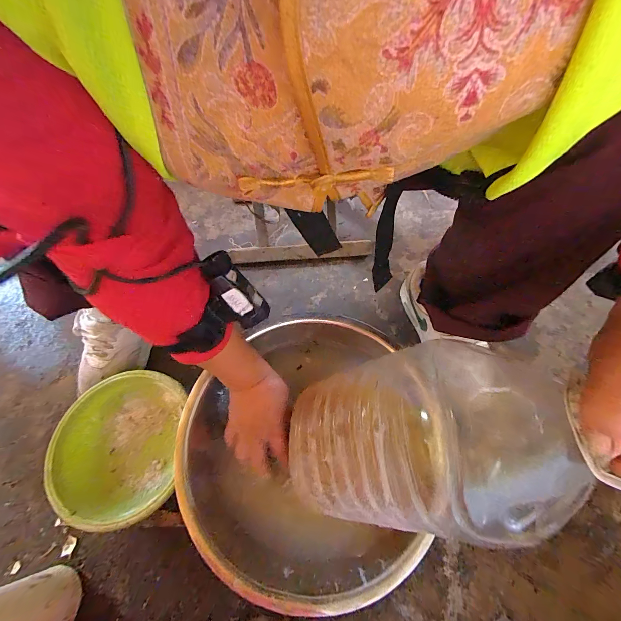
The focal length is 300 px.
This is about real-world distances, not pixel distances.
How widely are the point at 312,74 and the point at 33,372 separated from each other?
26.24 inches

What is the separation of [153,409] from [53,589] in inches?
8.56

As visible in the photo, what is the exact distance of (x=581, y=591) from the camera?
0.373 meters

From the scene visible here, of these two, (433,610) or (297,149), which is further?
(433,610)

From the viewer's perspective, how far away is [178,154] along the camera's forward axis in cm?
15.7

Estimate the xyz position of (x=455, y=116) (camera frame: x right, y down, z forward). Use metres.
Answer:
(0.061, -0.082, 0.126)

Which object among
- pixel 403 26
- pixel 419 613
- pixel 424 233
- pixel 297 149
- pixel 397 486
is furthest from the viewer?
pixel 424 233

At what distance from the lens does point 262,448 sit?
1.308 feet

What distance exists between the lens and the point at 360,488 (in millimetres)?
273

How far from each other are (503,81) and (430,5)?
0.131 feet

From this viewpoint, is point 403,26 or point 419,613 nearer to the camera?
point 403,26

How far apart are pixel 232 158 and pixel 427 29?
97 mm

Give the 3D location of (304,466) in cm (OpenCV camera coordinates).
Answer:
(-0.7, 17.6, 34.0)

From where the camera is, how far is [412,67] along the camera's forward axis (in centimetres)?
11.1

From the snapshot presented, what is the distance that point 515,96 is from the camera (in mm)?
120

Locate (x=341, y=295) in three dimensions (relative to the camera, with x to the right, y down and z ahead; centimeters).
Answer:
(5.9, -2.9, 57.8)

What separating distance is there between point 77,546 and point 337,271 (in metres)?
0.575

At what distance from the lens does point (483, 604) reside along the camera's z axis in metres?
0.373

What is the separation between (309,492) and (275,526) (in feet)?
0.334

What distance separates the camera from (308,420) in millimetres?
355

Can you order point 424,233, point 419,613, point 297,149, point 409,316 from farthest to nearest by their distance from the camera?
point 424,233 → point 409,316 → point 419,613 → point 297,149

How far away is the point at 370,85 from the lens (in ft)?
0.373

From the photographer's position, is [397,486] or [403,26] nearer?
[403,26]
